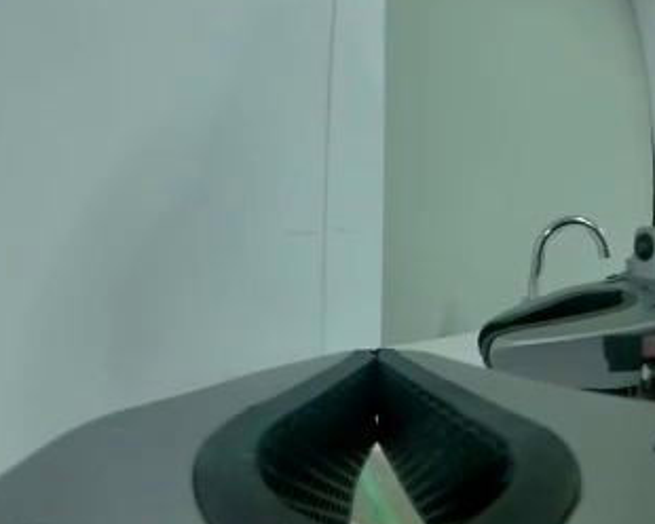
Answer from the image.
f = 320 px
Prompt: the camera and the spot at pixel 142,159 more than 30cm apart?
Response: yes

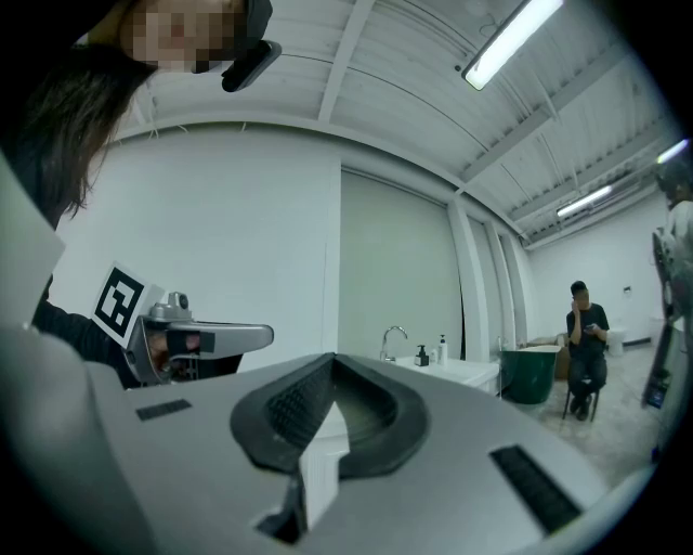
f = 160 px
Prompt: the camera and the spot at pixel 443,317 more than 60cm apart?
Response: yes

